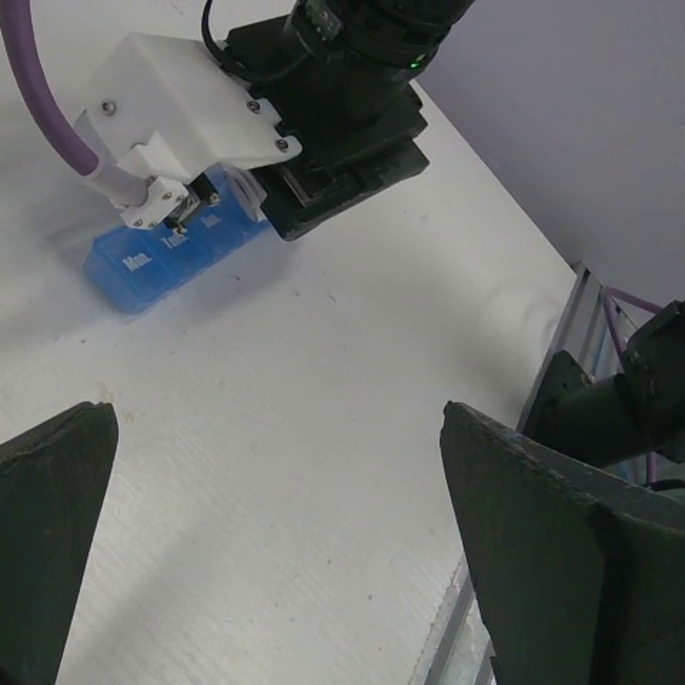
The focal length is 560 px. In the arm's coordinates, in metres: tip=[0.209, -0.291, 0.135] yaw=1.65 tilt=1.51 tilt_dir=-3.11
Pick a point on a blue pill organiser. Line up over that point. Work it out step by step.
Blue pill organiser: pixel (136, 264)
Where the gripper would land: (122, 527)
Gap right in the image ≈ -0.022 m (as if seen from straight overhead; perspective puts the point's pixel right of the landing spot)
Gap up in the image ≈ 0.113 m
Image right, in the arm's axes = (cos(yaw), sin(yaw)) = (cos(1.65), sin(1.65)) = (-0.079, 0.997)
Image up, in the arm's axes = (-sin(yaw), cos(yaw)) = (-0.997, -0.079)
Move = gap right × image right + gap up × image up = -0.022 × (-0.079, 0.997) + 0.113 × (-0.997, -0.079) = (-0.111, -0.031) m
New position = tip + move = (0.209, -0.291) + (-0.111, -0.031) = (0.098, -0.322) m
Distance to move = √((-0.111)² + (-0.031)²) = 0.115 m
Lined up already (within 0.02 m)? 0.115 ≥ 0.02, so no
